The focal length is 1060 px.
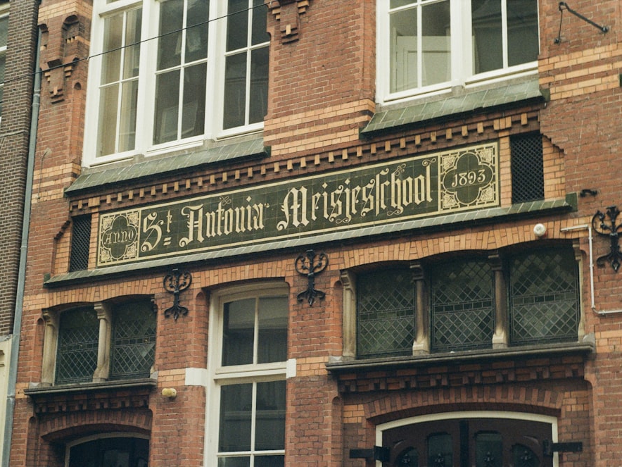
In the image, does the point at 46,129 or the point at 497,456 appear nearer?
the point at 497,456

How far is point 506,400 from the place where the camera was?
1085 centimetres

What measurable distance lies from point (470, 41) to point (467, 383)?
159 inches

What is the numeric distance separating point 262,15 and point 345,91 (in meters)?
2.11

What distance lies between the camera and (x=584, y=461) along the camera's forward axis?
10.3 meters

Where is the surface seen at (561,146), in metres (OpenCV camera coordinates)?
(2.61, -0.91, 11.05)

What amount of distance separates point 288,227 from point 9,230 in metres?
5.13

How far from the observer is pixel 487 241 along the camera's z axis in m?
11.3

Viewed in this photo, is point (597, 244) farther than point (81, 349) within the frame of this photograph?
No

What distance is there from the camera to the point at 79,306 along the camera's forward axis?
48.7 feet

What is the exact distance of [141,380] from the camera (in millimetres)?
13486

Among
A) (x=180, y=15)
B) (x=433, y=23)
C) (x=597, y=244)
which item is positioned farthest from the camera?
(x=180, y=15)

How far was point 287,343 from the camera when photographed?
12.8 m

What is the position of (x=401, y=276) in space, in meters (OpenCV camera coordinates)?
(1.03, 0.49, 12.14)

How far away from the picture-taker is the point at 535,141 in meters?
11.4

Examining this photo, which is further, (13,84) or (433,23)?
(13,84)

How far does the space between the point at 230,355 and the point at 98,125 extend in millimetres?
4405

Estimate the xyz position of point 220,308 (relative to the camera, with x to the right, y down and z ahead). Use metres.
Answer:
(-1.17, 0.96, 13.68)

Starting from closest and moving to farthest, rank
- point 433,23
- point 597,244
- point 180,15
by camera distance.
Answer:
point 597,244
point 433,23
point 180,15

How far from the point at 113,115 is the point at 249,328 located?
14.0ft

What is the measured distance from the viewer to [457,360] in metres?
11.0

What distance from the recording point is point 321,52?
521 inches

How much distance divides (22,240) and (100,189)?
5.37 feet
